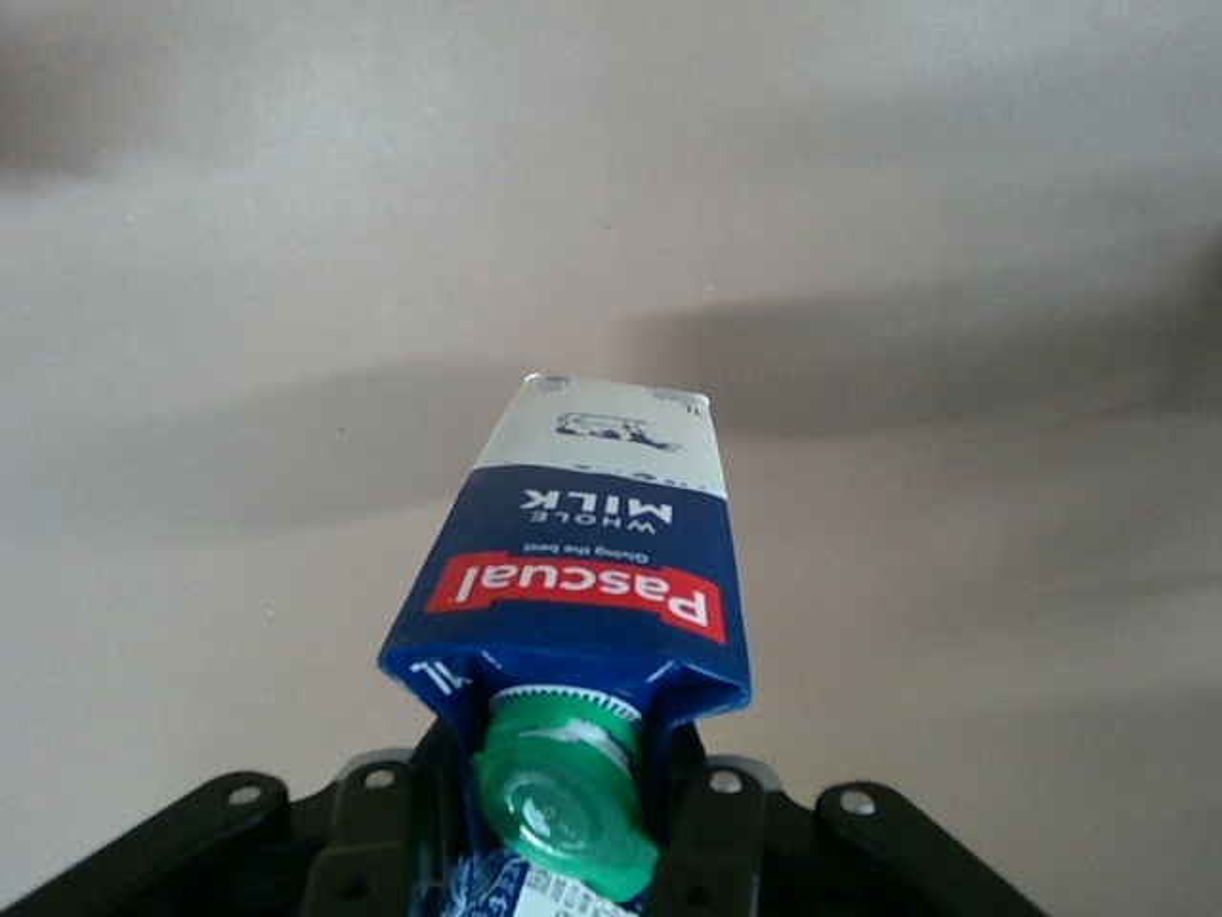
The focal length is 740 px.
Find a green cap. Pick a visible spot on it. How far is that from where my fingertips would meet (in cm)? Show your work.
Where the fingertips would meet: pixel (570, 746), depth ≈ 16.4 cm
Green cap: pixel (554, 765), depth ≈ 11.6 cm
Ahead = object depth - fingertip depth = 11.6 - 16.4 = -4.8 cm
Right of the fingertips ≈ 0.1 cm
Down from the fingertips ≈ -1.5 cm
Total distance = sqrt(ahead^2 + right^2 + down^2) = sqrt((-4.8)^2 + 0.1^2 + (-1.5)^2) = 5.0 cm
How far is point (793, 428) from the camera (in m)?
0.461
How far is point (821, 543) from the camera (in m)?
0.496
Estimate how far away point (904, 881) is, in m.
0.093
